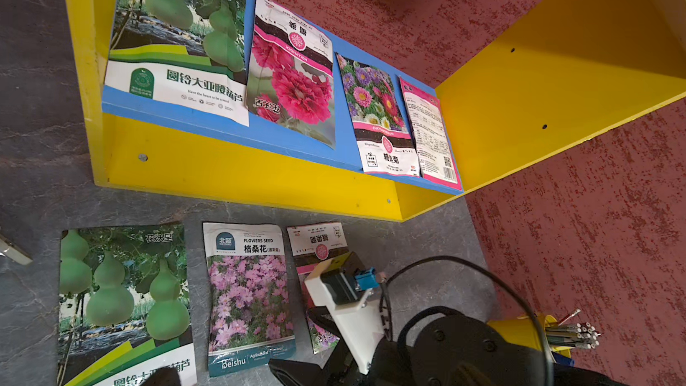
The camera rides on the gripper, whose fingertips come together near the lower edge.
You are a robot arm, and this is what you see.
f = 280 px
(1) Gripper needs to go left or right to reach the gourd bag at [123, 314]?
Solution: left
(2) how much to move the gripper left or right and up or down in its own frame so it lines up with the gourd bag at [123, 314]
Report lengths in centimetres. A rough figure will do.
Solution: left: 19; down: 12
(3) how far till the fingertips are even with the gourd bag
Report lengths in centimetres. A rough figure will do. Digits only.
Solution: 15
